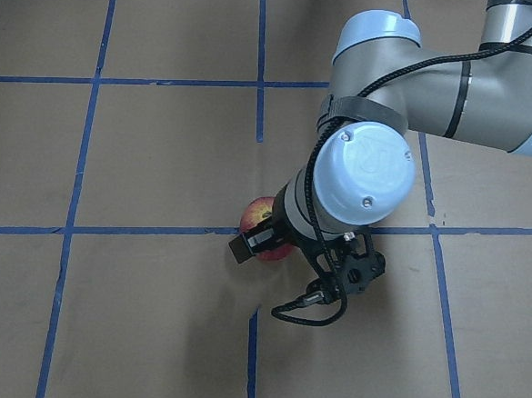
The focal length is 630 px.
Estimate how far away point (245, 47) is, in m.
1.001
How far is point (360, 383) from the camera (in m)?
0.764
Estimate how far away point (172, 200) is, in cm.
86.9
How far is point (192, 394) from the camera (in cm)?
74.5
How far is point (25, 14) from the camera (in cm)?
102.0
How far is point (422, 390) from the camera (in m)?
0.765
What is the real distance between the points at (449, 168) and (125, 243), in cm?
46.2
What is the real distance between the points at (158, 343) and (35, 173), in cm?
30.2
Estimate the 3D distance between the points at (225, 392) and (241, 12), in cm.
58.2
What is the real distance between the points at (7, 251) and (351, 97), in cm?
54.9
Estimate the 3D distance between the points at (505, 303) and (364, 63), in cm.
44.3
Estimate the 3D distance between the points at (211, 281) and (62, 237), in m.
0.208
